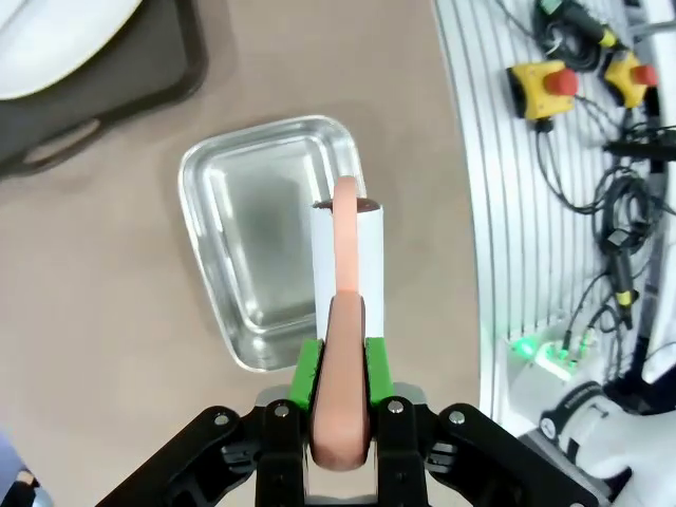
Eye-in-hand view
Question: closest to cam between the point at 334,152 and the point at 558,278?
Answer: the point at 334,152

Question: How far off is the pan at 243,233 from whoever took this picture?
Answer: around 315 millimeters

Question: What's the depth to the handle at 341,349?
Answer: around 139 millimeters

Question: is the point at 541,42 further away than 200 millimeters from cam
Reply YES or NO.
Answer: YES

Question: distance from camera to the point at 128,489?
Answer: around 70 millimeters

